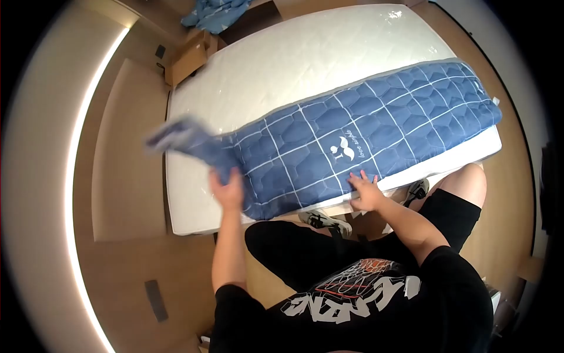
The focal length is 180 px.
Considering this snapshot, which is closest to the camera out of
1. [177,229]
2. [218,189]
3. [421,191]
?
[218,189]

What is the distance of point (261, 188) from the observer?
2.301 ft

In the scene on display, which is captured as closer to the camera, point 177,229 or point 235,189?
point 235,189

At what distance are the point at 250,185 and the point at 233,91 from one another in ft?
1.708

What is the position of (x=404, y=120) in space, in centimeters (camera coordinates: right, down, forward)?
(47.4, -25.2, 51.4)

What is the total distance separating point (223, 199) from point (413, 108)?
2.428 feet

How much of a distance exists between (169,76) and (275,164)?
1049 millimetres

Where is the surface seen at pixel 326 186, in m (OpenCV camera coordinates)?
(0.173, -0.006, 0.620)

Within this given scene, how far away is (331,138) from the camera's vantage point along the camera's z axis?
0.617 m

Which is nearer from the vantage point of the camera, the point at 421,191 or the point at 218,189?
the point at 218,189

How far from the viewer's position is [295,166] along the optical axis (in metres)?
0.660

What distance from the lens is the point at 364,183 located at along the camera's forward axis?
0.529 metres

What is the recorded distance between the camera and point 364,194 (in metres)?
0.496

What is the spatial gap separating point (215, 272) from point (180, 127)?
342 millimetres

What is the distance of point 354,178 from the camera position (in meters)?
0.546

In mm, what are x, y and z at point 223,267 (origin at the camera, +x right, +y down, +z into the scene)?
(-126, 189, 389)

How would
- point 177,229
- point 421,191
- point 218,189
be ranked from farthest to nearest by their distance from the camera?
1. point 177,229
2. point 421,191
3. point 218,189

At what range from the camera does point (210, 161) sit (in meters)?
0.382

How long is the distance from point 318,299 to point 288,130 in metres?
0.580

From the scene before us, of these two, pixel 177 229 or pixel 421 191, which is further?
pixel 177 229

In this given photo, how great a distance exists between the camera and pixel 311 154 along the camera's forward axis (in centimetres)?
64.7

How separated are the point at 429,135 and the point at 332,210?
22.77 inches

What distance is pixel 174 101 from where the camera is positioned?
100.4 cm
